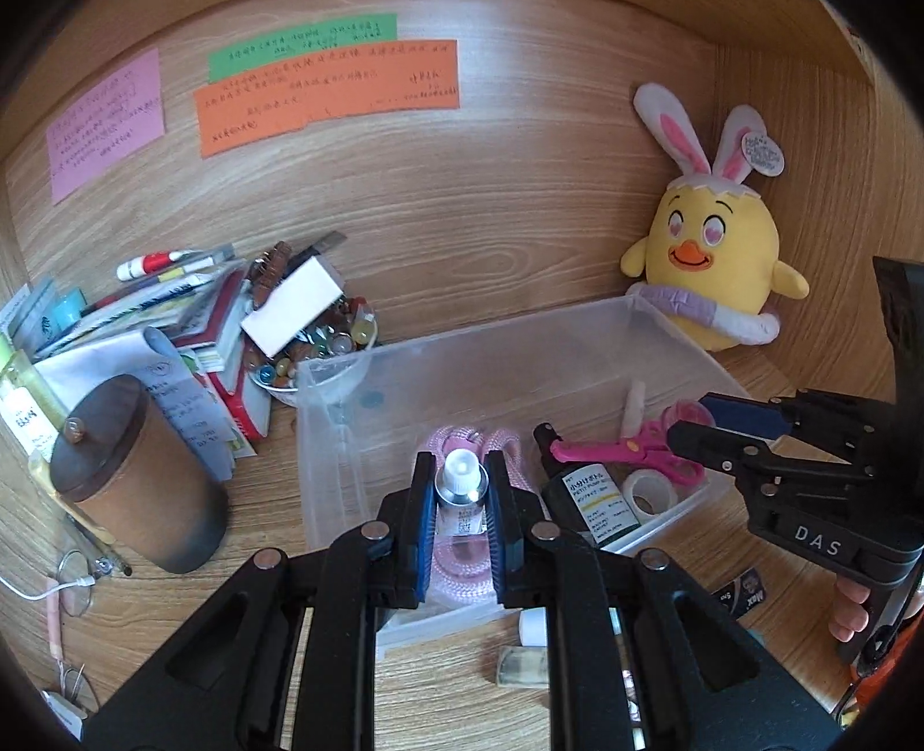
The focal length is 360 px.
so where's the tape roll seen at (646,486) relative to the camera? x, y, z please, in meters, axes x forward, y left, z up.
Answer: (0.186, -0.112, -0.068)
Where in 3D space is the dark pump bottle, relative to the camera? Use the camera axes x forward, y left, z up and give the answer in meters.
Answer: (0.167, -0.062, -0.063)
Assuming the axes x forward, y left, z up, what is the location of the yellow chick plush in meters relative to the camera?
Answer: (0.245, -0.219, 0.098)
